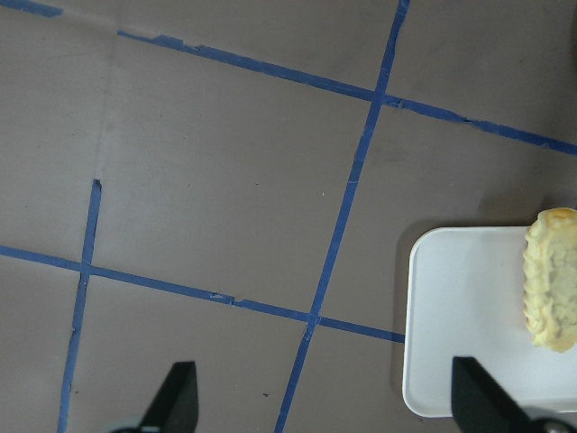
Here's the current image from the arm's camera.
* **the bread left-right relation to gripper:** right
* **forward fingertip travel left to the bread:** 23.8 centimetres
